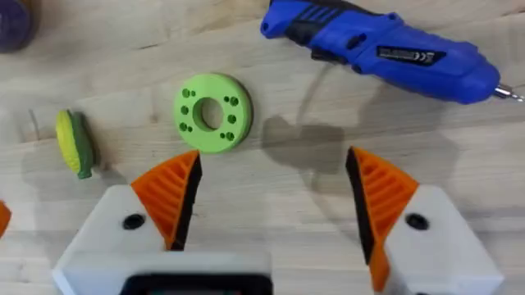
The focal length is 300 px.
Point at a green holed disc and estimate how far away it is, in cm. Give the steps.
Location: (214, 86)
Opposite edges: (174, 113), (252, 113)
Apparent size = 252 - 174 = 78 px
Physical size ~ 9.1 cm
Depth = focal length * physical size / apparent size = 300 * 9.1 / 78 = 35.0 cm
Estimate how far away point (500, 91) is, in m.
0.26
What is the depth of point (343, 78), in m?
0.30
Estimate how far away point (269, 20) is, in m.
0.27
